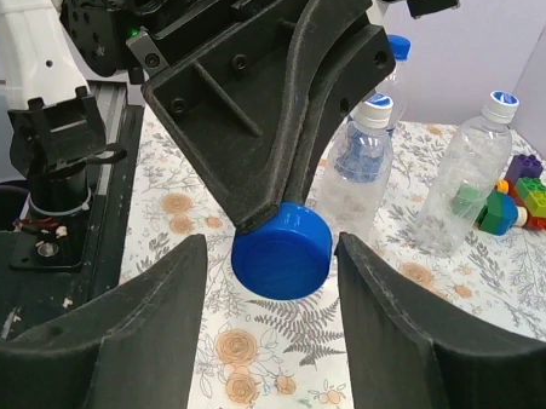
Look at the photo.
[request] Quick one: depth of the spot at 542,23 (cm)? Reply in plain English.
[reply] The spot at 542,23 sits 84.8 cm from the camera.
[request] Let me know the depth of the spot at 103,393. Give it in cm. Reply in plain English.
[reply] In this image, the depth of the spot at 103,393 is roughly 6.0 cm.
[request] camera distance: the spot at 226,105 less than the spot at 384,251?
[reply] Yes.
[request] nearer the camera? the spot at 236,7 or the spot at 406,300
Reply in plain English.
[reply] Of the spot at 406,300 and the spot at 236,7, the one nearer the lens is the spot at 406,300.
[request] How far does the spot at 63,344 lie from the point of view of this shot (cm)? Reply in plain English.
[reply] In this image, the depth of the spot at 63,344 is roughly 6.7 cm.
